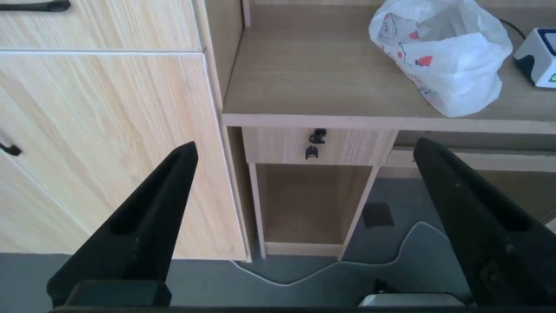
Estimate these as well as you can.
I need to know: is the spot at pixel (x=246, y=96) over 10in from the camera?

Yes

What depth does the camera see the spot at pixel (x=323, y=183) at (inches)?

The depth of the spot at pixel (x=323, y=183) is 43in.

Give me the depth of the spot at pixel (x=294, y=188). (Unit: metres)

The distance between the lens and the spot at pixel (x=294, y=188) is 1.08m.

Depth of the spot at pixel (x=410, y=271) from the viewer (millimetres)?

In this image, the depth of the spot at pixel (x=410, y=271) is roughly 1011mm.

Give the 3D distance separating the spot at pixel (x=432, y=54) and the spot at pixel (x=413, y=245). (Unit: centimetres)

The 3D distance between the spot at pixel (x=432, y=54) and the spot at pixel (x=413, y=245) comes to 83cm.

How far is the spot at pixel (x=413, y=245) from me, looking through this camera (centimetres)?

In this image, the depth of the spot at pixel (x=413, y=245) is roughly 106cm.

